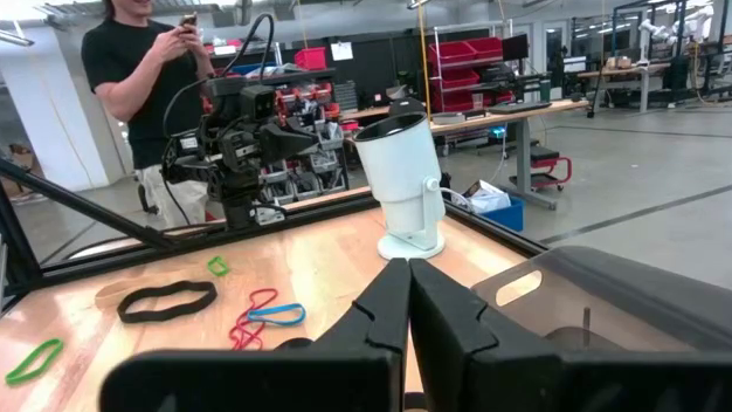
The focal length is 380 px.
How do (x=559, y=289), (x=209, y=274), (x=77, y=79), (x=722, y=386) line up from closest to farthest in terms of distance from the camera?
(x=722, y=386) → (x=559, y=289) → (x=209, y=274) → (x=77, y=79)

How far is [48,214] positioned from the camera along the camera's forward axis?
4.599 metres

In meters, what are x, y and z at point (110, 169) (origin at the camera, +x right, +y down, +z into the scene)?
(-3.397, -0.488, 5.009)

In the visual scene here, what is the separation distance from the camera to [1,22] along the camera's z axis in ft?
14.223

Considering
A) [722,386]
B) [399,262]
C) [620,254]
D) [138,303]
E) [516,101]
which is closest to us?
[722,386]

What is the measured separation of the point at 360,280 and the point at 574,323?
258 mm

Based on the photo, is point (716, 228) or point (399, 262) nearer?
point (399, 262)

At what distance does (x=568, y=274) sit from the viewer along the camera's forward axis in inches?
13.56

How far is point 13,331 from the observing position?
0.514 m

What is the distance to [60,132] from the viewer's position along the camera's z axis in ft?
15.507

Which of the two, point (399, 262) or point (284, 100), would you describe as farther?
point (284, 100)

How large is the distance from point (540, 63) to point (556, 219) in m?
3.495

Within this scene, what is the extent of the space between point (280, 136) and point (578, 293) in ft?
1.434

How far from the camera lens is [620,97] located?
215.51 inches

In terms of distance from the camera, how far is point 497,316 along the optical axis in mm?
69

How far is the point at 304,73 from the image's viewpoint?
2.238m

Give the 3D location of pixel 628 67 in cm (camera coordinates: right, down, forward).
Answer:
(361.2, -190.5, 512.4)

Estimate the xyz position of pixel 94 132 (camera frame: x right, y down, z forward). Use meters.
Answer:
(-3.507, -0.941, 4.859)

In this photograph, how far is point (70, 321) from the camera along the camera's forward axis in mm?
518

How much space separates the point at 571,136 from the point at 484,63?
1.522 meters

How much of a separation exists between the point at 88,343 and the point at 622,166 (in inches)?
164.72

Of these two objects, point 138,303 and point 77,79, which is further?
point 77,79

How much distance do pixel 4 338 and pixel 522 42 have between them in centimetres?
488.9
